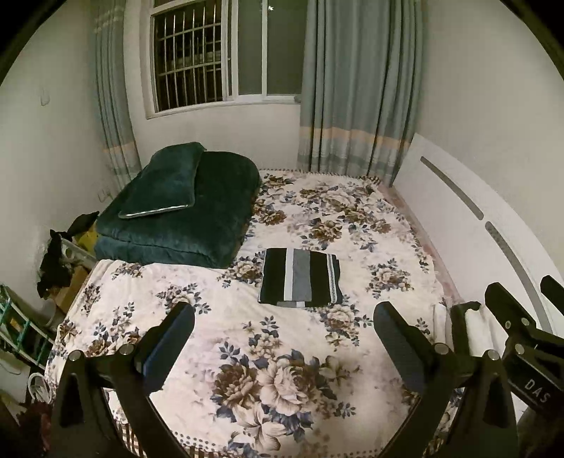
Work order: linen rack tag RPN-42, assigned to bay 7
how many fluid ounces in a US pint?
16 fluid ounces
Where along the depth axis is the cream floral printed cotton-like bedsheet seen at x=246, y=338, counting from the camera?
623 millimeters
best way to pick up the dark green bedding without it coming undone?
support it from underneath with both arms
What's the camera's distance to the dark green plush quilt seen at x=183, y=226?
816 millimeters
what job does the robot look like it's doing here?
folding or handling a striped cloth
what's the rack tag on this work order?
RPN-42
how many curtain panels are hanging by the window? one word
two
